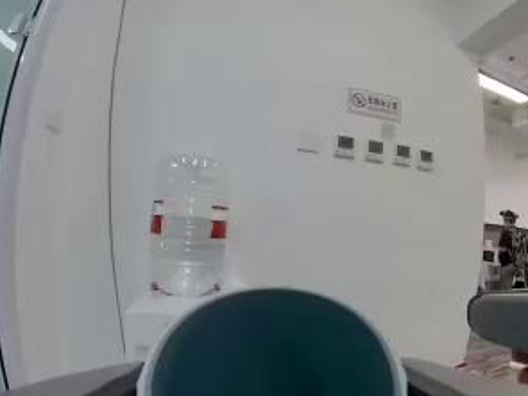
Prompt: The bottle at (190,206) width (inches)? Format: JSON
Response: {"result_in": 9.0}

